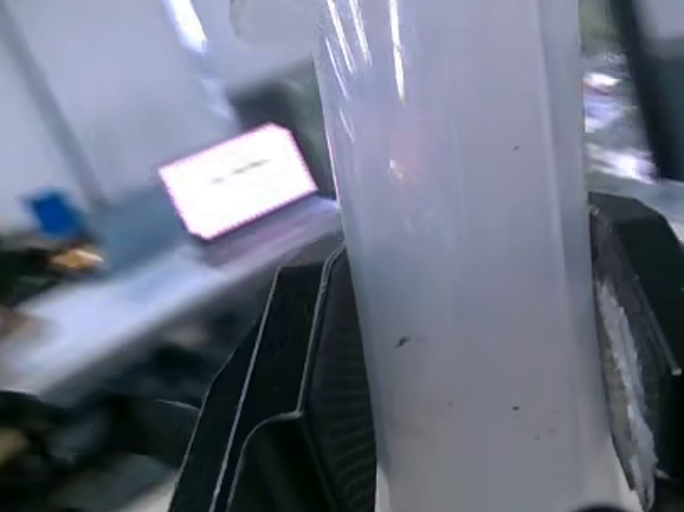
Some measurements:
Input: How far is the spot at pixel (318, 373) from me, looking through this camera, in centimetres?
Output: 6.8
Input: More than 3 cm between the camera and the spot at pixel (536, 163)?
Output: Yes.
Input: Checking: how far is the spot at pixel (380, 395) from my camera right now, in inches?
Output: 3.4
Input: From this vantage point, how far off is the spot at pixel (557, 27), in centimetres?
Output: 7.5
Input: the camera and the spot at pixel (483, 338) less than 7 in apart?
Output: Yes.
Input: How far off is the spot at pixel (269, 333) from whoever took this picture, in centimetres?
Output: 7.5
